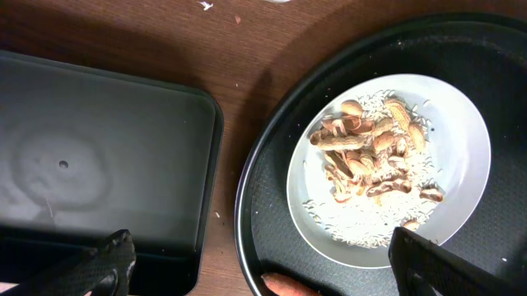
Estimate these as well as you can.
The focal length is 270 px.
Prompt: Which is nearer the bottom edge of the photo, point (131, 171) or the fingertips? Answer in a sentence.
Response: The fingertips are closer to the bottom edge than point (131, 171).

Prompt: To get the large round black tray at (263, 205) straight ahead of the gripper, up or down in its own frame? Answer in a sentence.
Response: Move down.

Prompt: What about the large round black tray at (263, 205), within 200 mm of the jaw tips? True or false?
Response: True

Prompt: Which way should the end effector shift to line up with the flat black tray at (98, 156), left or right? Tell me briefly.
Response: Left, that's it.

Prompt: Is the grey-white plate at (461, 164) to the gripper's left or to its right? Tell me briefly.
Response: Going by the photo, right.

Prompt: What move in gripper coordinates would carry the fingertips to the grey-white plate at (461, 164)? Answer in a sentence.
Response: It's 192 mm to the right, 55 mm down and 154 mm forward.

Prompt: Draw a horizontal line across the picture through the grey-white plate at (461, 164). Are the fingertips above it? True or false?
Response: False.

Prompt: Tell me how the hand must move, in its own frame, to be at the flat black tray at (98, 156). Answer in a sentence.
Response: The hand-frame displacement from the fingertips to the flat black tray at (98, 156) is 145 mm to the left, 36 mm down and 134 mm forward.

